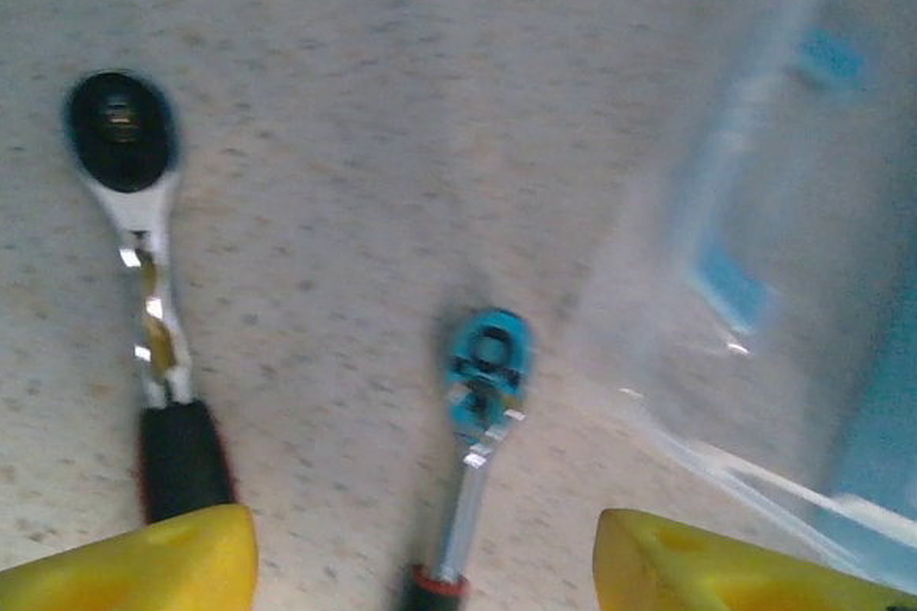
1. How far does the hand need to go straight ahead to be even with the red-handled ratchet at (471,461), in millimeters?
Looks like 81mm.
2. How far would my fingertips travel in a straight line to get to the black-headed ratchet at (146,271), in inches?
Distance is 4.3in.
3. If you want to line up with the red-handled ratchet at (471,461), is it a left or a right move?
Pretty sure it's right.
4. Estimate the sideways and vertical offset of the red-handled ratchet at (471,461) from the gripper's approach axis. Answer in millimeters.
It's 15mm right and 53mm down.
